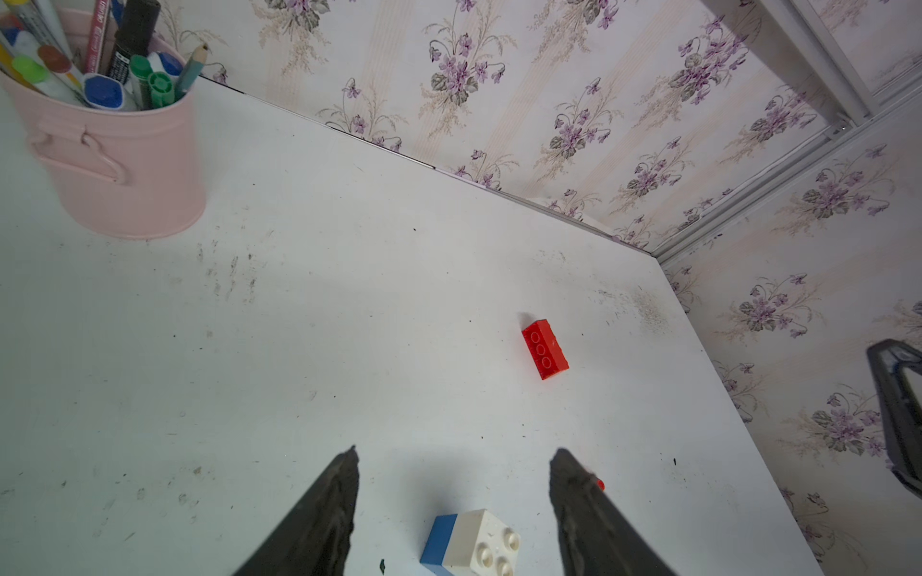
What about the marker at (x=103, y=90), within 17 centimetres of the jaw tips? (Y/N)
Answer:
N
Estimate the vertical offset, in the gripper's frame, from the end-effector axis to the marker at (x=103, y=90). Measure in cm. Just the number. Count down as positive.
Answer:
-9.8
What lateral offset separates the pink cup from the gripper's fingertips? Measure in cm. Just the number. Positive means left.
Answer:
22.3
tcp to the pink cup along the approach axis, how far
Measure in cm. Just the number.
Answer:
16.4
